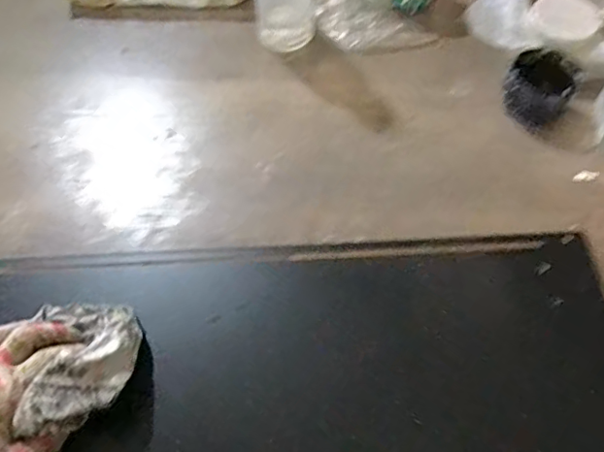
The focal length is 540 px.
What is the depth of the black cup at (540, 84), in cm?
57.8
